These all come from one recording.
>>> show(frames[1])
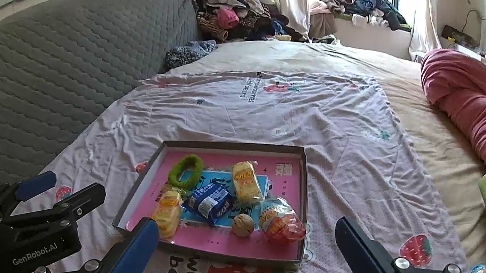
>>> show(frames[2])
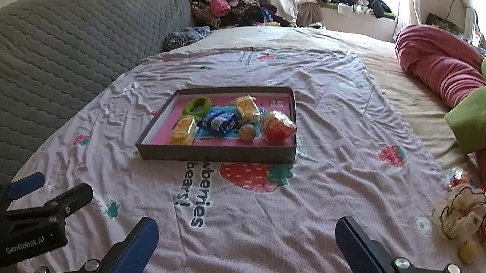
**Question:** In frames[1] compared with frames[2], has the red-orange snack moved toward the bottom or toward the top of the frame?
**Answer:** toward the bottom

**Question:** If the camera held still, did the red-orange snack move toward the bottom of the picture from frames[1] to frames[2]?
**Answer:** no

